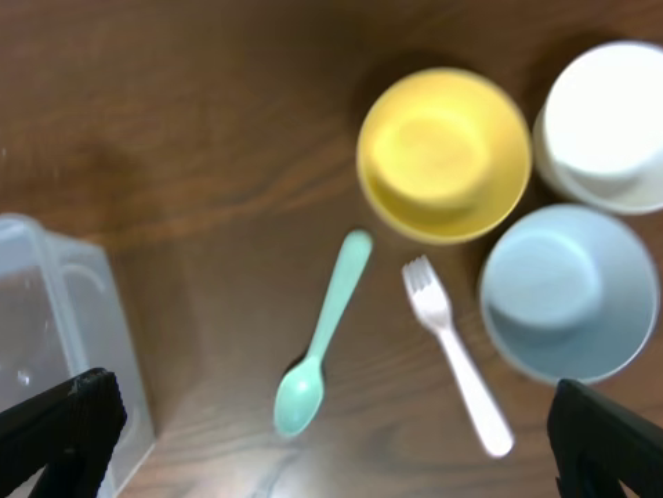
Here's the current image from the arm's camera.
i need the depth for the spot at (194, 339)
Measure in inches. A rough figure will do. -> 14 in
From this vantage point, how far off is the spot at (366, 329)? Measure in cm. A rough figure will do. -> 35 cm
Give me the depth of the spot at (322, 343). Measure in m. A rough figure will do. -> 0.34 m
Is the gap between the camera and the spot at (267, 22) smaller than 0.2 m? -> No
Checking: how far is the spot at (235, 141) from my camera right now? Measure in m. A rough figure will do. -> 0.35 m
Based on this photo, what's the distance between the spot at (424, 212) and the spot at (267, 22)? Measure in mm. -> 198 mm
